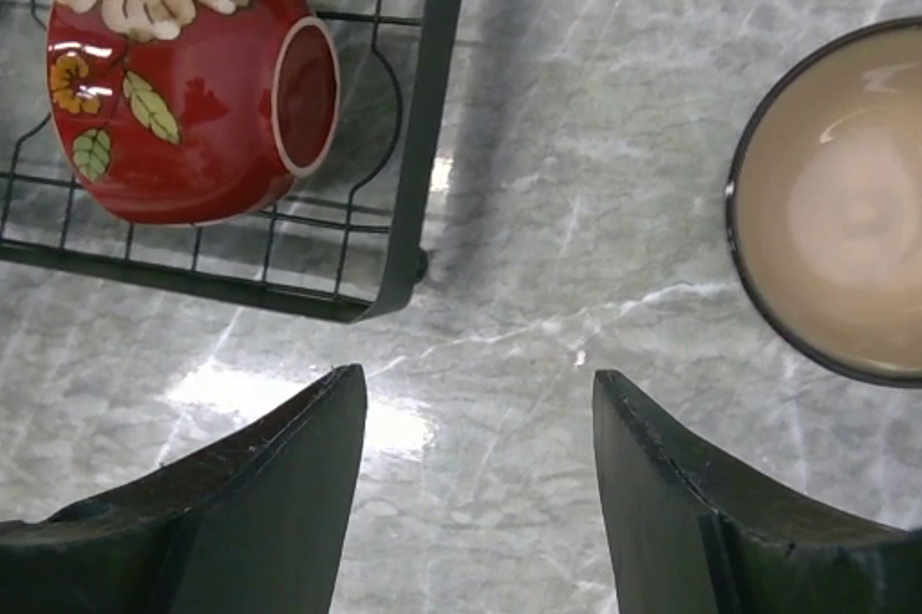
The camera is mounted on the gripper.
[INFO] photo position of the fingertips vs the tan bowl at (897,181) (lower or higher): lower
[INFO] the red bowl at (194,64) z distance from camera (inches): 9.1
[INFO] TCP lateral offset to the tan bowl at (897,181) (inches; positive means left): -6.7
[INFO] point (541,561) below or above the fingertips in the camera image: below
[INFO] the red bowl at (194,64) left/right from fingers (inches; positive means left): +3.7
